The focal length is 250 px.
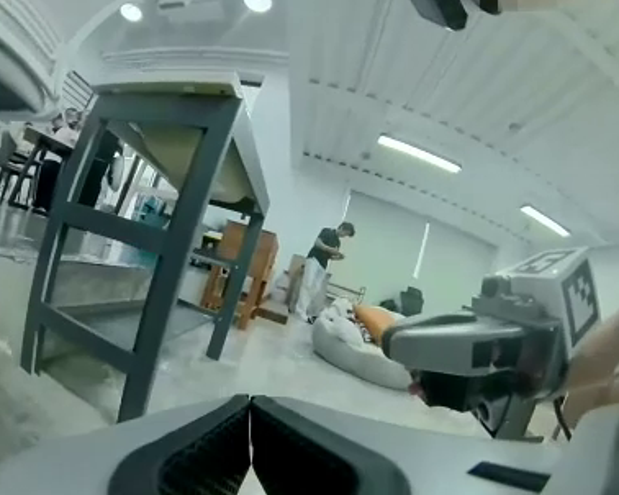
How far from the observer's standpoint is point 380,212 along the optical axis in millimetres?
4997

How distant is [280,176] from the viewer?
15.608 ft

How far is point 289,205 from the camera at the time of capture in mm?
4733

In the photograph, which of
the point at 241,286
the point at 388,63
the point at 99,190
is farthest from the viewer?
the point at 388,63

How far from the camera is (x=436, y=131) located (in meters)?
3.235

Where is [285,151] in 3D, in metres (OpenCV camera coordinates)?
(-0.420, -1.909, 4.824)

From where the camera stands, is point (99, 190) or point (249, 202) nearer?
point (249, 202)

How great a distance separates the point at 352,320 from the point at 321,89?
286.9 centimetres

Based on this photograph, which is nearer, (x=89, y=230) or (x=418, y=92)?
(x=89, y=230)

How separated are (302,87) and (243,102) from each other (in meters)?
3.049

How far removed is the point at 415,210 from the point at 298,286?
2833 millimetres

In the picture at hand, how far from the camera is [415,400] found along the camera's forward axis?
1.382 meters

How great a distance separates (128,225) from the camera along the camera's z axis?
394mm

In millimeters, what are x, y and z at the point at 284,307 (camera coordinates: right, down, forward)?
(-364, 898, 3644)

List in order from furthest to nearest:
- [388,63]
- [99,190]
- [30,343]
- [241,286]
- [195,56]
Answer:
1. [195,56]
2. [388,63]
3. [99,190]
4. [241,286]
5. [30,343]

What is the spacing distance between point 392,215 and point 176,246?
5.023 metres

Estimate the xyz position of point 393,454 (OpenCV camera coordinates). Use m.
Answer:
(0.023, 0.049, 0.049)

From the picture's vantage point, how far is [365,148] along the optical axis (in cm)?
416.5

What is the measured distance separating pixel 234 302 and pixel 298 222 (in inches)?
148.69

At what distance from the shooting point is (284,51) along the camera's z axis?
461.0 centimetres

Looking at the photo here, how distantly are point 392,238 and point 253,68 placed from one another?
4.794m

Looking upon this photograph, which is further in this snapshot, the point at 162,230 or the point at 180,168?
the point at 180,168

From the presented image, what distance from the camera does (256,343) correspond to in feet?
4.912
